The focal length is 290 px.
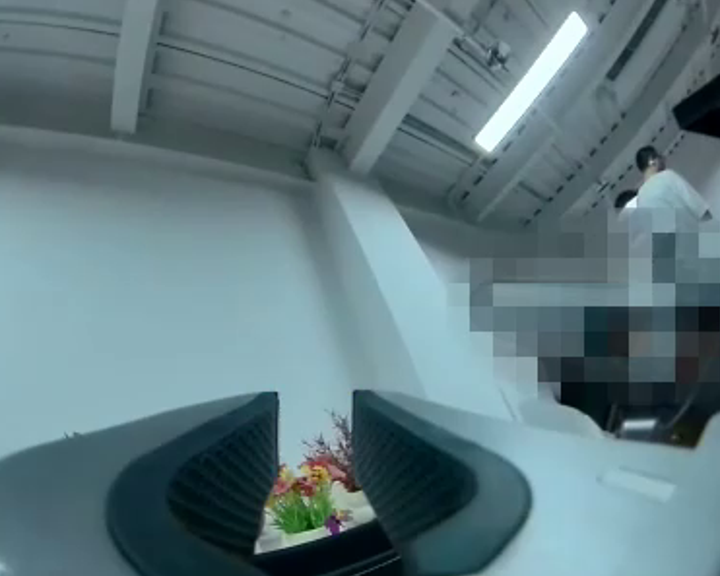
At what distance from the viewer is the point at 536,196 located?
3.696m

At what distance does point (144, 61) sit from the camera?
0.938 m

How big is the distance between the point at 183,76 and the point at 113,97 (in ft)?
1.447

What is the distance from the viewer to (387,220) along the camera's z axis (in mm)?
1802

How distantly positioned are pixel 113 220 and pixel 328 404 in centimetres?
126.1

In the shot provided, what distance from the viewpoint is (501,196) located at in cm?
300.3

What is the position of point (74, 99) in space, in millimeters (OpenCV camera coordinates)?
(-1638, -1082, 1006)

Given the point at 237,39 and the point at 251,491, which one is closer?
the point at 251,491

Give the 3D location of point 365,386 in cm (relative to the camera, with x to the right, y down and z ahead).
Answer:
(3.2, 45.1, 131.8)

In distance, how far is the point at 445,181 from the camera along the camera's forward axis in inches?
111.72

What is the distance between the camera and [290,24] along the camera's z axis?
1.239 meters

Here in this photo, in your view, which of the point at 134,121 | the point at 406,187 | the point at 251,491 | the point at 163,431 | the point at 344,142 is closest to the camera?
the point at 163,431

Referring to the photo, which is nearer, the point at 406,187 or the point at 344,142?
the point at 344,142

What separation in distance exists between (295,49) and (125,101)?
1.028 m

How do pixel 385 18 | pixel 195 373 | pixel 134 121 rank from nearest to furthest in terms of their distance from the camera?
pixel 195 373 < pixel 134 121 < pixel 385 18

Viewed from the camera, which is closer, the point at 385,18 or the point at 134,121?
the point at 134,121

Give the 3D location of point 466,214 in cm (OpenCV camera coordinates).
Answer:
(120.8, -80.5, 317.3)

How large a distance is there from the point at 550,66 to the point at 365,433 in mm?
2576

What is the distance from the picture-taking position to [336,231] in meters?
1.665

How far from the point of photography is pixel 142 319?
3.052ft

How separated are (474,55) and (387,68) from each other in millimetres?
811

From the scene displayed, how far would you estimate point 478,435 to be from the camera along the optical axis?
0.070 metres

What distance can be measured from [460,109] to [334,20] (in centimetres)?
133.9
